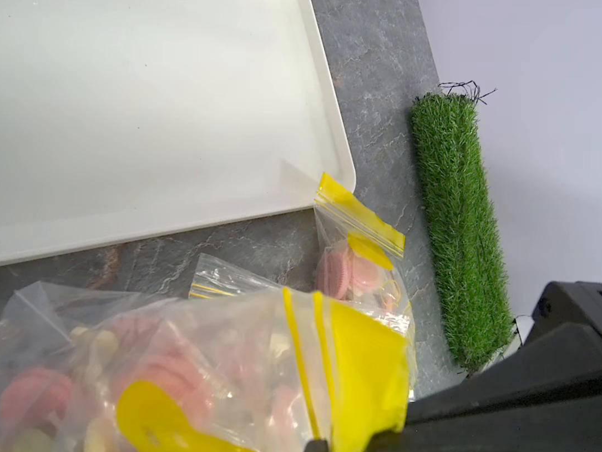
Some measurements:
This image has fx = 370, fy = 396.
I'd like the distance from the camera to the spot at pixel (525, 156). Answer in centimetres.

The depth is 63.4 cm.

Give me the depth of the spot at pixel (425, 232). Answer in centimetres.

Roughly 51.0 cm.

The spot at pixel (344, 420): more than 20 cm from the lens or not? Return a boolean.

false

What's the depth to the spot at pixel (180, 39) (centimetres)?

It's about 29.7 cm away.

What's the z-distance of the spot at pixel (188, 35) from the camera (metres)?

Roughly 0.303 m.

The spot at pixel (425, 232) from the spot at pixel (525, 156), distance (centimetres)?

About 27.6 cm apart.

